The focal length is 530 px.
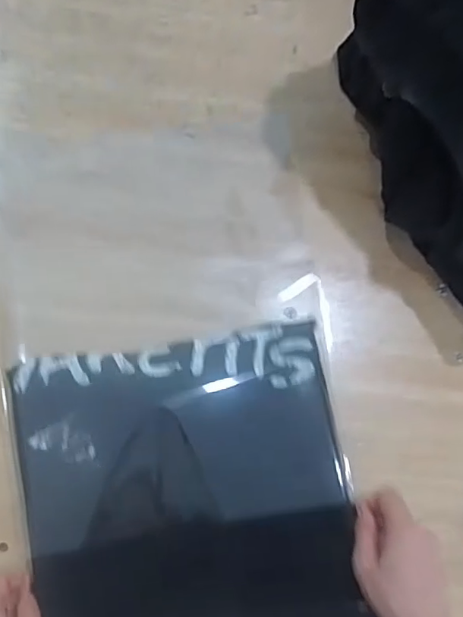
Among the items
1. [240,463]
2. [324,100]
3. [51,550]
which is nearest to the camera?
[51,550]

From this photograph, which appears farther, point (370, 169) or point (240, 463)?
point (370, 169)

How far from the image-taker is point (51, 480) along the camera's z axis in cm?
41.4

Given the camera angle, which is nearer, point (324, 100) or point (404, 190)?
point (404, 190)

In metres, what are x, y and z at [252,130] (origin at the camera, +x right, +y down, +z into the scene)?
(0.016, -0.159, 0.555)

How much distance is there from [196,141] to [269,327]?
0.194 metres

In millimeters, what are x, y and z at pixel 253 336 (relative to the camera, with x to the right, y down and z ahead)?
(18, 29, 479)

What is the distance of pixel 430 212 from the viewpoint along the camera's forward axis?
50.1cm

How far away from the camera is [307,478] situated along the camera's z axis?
1.495 feet

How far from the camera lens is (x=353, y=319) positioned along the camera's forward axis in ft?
1.703

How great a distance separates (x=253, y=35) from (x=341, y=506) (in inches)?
17.89

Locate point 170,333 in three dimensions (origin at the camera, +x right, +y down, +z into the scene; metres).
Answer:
(-0.057, 0.027, 0.486)

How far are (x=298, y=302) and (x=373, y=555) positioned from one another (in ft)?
0.753

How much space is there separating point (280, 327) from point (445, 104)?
0.199 metres

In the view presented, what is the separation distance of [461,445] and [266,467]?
7.36 inches

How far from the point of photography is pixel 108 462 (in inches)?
16.83

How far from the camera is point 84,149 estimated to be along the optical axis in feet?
1.722

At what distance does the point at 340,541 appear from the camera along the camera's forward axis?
0.435 metres

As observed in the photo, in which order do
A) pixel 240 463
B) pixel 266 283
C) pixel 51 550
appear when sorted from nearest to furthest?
pixel 51 550 < pixel 240 463 < pixel 266 283

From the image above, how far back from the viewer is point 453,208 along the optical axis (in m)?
0.481

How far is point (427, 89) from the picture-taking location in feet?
1.468

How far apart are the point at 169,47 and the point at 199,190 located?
14.1cm

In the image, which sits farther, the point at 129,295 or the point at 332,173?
the point at 332,173
